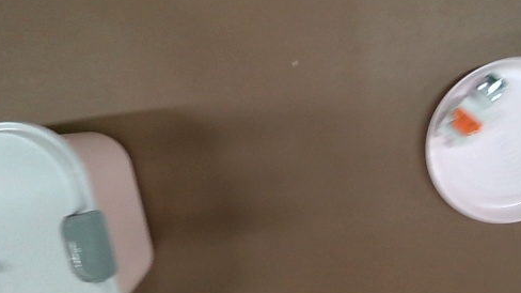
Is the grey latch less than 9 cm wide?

yes

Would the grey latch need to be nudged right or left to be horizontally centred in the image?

right

